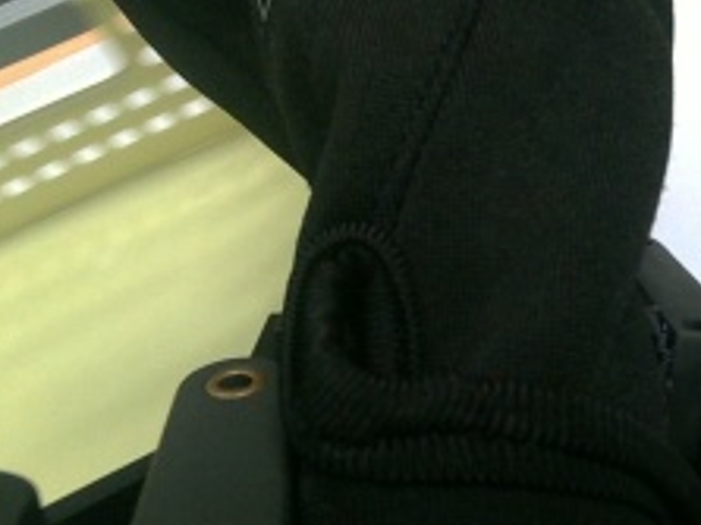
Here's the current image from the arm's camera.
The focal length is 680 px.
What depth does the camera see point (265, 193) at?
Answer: I'd say 27.7 cm.
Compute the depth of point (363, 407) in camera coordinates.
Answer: Looks like 6.3 cm.
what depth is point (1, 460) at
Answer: 25.4 cm or so.
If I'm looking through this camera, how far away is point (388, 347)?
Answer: Roughly 6.5 cm.
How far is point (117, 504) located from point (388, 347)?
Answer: About 3.5 cm, straight-line.
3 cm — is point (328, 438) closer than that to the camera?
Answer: no
